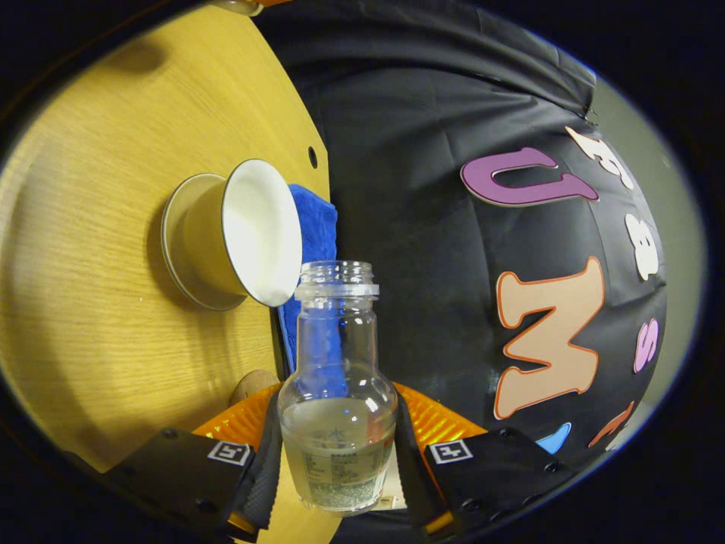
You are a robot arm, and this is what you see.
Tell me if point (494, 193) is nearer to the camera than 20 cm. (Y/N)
N
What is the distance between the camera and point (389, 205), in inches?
20.5 in
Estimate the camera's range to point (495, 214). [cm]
46.8 cm
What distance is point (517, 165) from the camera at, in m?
0.457 m
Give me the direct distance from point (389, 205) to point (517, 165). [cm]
36.5 cm
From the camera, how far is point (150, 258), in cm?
10.0 cm
